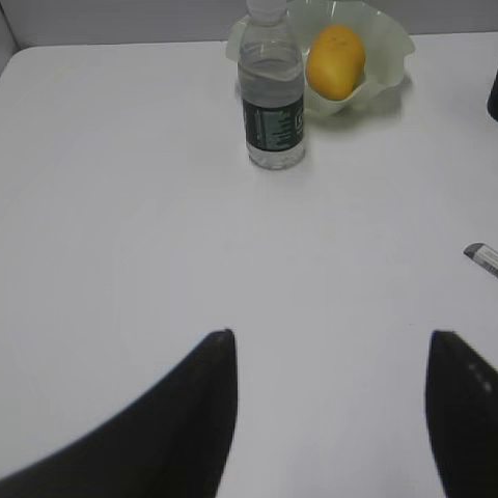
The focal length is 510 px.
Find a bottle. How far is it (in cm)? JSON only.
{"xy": [272, 80], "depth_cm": 43.8}
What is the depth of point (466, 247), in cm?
45.2
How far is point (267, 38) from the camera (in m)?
0.42
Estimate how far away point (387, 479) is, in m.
0.32
